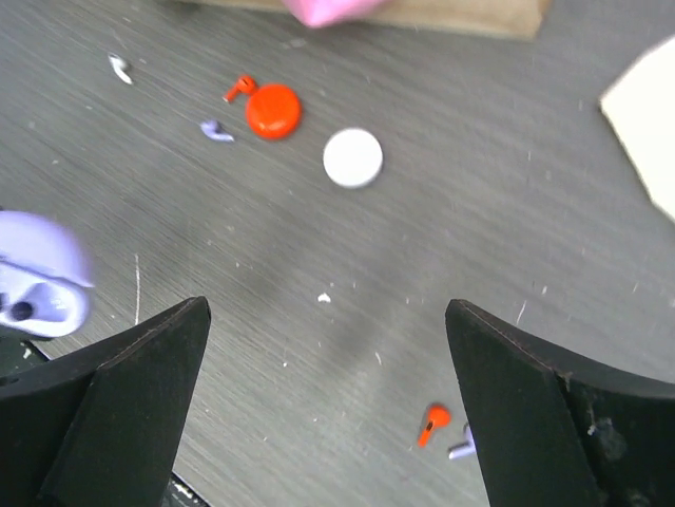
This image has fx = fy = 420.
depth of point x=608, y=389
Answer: about 6.7 cm
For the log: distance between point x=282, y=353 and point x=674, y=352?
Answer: about 28.8 cm
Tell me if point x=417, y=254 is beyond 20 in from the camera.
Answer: no
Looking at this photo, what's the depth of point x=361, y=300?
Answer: about 33.7 cm
